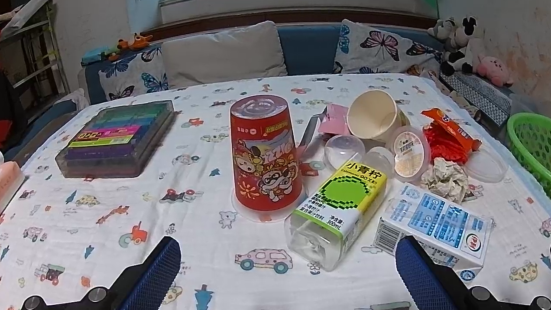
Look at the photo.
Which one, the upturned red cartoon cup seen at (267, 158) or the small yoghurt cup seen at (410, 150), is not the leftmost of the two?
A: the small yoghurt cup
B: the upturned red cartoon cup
A
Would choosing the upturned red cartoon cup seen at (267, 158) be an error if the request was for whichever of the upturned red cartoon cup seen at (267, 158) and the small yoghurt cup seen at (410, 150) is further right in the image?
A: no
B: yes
B
